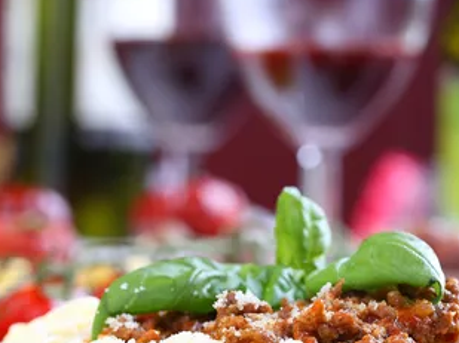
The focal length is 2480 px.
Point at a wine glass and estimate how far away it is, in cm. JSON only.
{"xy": [327, 8], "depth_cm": 106.9}
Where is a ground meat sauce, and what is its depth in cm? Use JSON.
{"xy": [326, 324], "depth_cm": 65.3}
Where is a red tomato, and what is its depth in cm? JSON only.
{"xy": [23, 224], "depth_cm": 115.8}
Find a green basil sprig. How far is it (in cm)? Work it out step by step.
Position in the image: (280, 276)
Endpoints: (104, 294), (431, 250)
Size in pixels = √((431 − 104)² + (294 − 250)²) = 330 px
Real size ≈ 9.2 cm
Distance from the camera = focal length × real size ÷ size in pixels = 2480 × 9.2 ÷ 330 = 69.1 cm
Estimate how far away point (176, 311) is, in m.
0.698
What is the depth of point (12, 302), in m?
0.872
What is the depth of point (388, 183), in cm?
145.6
